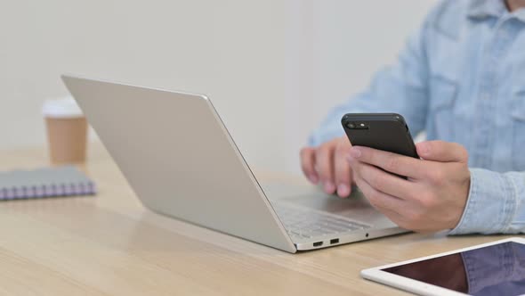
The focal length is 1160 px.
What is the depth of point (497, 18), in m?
1.69
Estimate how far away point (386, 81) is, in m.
1.87
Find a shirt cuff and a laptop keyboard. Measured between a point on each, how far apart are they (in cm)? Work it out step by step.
Shirt cuff: at (488, 204), depth ~ 128.2 cm
Laptop keyboard: at (312, 222), depth ~ 130.8 cm
Difference across the image ~ 19.4 cm
Depth difference = 130.8 - 128.2 = 2.6 cm
Straight-line distance = sqrt(difference across the image**2 + depth difference**2) = sqrt(19.4**2 + 2.6**2) = 19.6 cm
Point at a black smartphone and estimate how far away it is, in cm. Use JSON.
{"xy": [379, 132], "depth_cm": 120.3}
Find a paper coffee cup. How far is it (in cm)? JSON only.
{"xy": [65, 131], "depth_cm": 187.5}
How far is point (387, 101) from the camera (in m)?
1.86
